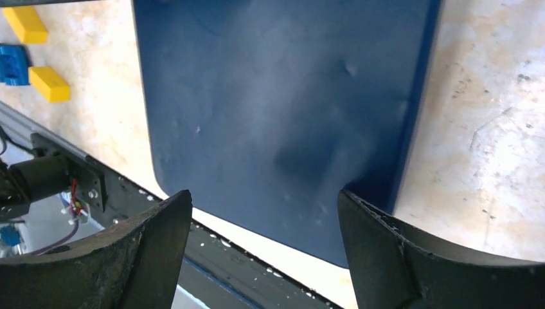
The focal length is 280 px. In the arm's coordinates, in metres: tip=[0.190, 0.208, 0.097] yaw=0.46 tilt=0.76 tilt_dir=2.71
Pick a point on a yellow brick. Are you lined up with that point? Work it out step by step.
Yellow brick: pixel (48, 83)
Spot straight below the gripper: (283, 182)
Gap right in the picture ≈ -0.380 m
Gap up in the picture ≈ 0.044 m
Picture right, in the arm's axes = (cos(yaw), sin(yaw)) = (cos(0.46), sin(0.46)) = (0.896, 0.444)
Picture up, in the arm's axes = (-sin(yaw), cos(yaw)) = (-0.444, 0.896)
Move = gap right * picture right + gap up * picture up = -0.380 * (0.896, 0.444) + 0.044 * (-0.444, 0.896) = (-0.360, -0.129) m
Target = tip + move = (0.190, 0.208) + (-0.360, -0.129) = (-0.170, 0.079) m
Distance to move = sqrt((-0.360)^2 + (-0.129)^2) = 0.382 m
Lined up (within 0.02 m)? 0.382 >= 0.02, so no
